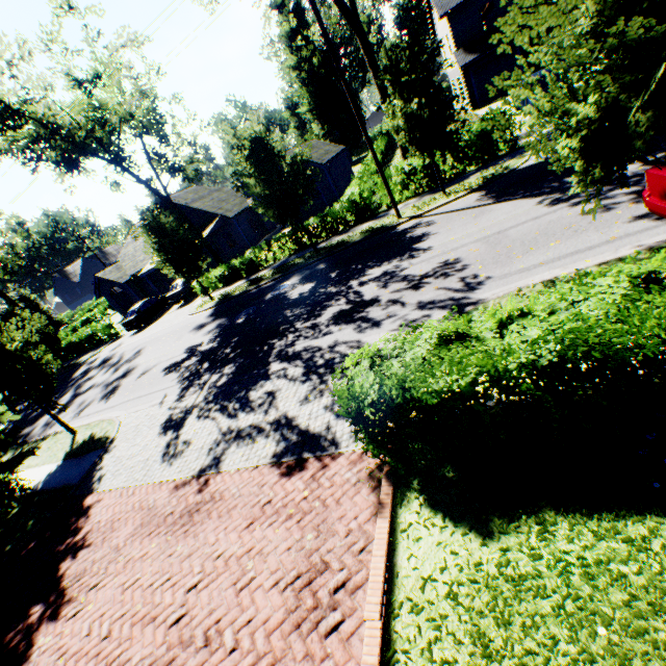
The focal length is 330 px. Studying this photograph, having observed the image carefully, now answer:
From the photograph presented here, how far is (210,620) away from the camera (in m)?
4.43

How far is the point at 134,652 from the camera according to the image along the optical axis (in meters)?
4.52

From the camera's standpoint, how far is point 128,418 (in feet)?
40.7

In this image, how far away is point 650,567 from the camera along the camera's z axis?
294 centimetres

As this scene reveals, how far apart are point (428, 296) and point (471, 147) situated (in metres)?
11.5

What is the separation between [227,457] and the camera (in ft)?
24.9

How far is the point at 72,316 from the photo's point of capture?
7688 cm

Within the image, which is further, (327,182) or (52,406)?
(327,182)

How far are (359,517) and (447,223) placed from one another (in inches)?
447

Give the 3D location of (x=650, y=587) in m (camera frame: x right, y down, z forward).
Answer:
(2.69, 2.15, 2.82)

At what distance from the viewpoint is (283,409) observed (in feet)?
26.1

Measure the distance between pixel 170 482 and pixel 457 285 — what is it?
28.4ft

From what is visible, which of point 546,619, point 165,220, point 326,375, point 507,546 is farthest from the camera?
point 165,220

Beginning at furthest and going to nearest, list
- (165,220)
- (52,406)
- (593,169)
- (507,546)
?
(165,220)
(52,406)
(593,169)
(507,546)

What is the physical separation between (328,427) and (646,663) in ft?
16.2

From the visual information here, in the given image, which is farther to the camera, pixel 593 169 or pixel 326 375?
pixel 326 375

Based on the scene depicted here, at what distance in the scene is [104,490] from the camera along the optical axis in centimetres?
906

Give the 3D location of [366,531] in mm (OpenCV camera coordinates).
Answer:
(460, 2695, 4527)

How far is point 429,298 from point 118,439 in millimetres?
11076

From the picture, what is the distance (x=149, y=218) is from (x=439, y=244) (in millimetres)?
16418

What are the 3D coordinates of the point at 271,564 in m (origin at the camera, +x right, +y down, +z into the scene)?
(-0.88, 3.30, 4.75)

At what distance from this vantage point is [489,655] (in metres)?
2.97

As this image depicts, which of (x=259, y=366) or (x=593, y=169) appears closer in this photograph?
(x=593, y=169)
